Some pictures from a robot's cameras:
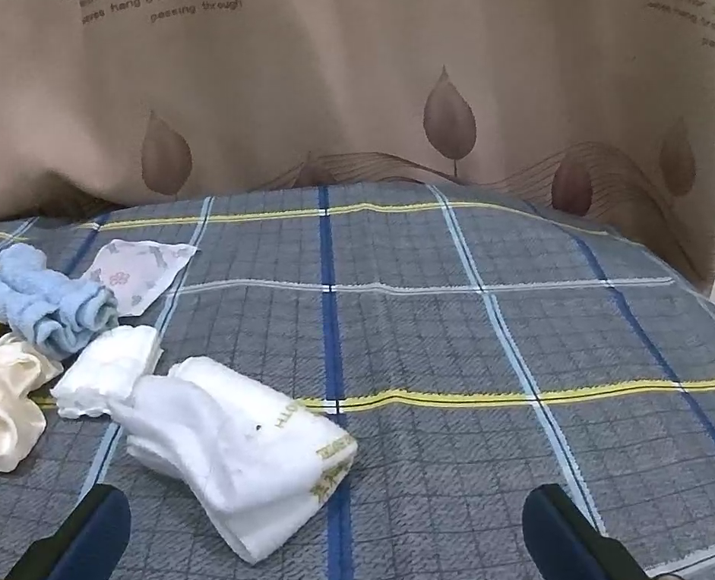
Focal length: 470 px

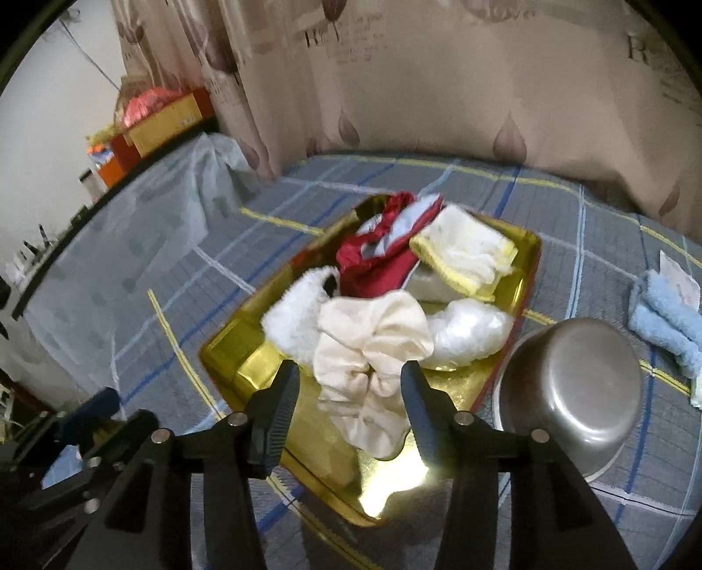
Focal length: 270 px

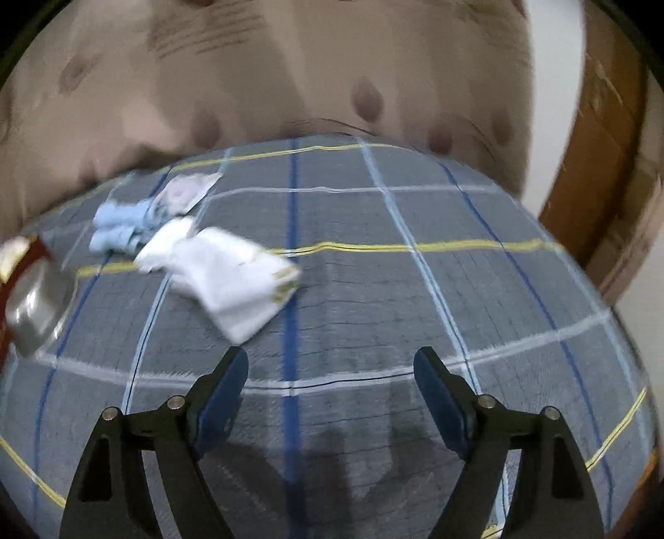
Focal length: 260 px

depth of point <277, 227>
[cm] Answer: The depth is 22.7 cm.
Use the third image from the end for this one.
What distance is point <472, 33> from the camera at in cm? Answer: 38.8 cm.
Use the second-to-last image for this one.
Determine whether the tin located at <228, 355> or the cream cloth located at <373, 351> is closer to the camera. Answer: The nearer one is the cream cloth.
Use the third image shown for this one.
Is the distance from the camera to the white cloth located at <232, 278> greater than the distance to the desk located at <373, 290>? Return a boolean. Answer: False
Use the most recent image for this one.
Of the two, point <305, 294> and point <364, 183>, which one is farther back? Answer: Point <364, 183> is the more distant one.
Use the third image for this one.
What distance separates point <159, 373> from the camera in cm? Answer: 12.3 cm, roughly.
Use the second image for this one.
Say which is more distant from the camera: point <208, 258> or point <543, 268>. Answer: Point <208, 258> lies farther out.
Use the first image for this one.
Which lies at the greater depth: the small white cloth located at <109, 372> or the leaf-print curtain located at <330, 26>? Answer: It would be the leaf-print curtain.
